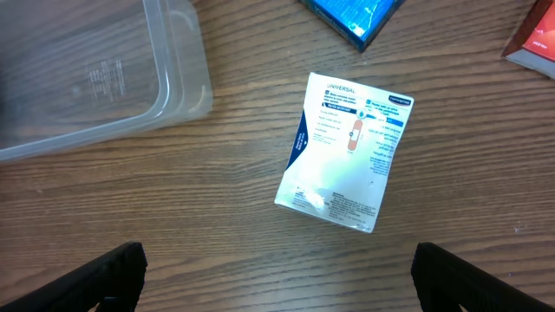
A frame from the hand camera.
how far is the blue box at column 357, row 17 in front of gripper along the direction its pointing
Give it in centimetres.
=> 16.7
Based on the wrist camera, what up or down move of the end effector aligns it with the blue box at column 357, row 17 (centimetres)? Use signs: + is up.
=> 7.8
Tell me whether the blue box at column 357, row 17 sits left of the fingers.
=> Nope
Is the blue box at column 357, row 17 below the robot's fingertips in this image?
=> Nope
